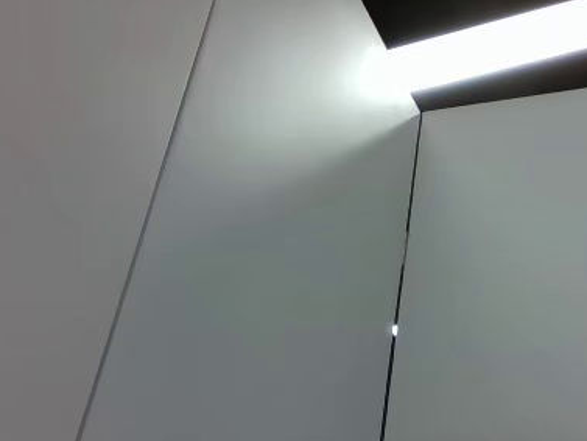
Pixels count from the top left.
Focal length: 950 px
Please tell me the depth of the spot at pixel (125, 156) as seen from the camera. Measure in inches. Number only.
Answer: 23.2
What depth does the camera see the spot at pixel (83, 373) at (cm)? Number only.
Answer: 52.7
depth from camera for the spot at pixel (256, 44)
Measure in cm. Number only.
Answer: 77.1
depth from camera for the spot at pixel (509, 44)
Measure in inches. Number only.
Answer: 110.2
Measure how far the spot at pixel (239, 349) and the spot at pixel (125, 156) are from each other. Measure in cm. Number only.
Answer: 17.6
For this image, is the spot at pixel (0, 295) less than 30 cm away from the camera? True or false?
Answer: false
